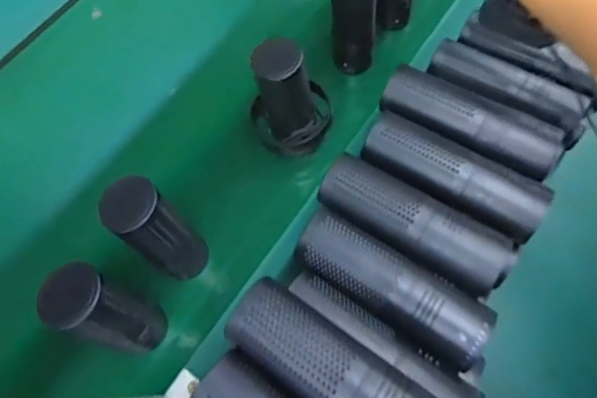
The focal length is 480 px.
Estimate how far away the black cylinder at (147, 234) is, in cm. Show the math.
Edge pixels: (111, 185), (195, 277)
Actual size ≈ 12.7 cm
Apparent size = √((195 - 111)² + (277 - 185)²) = 125 px
Distance from the camera = focal length × actual size / apparent size = 480 × 12.7 / 125 = 48.8 cm
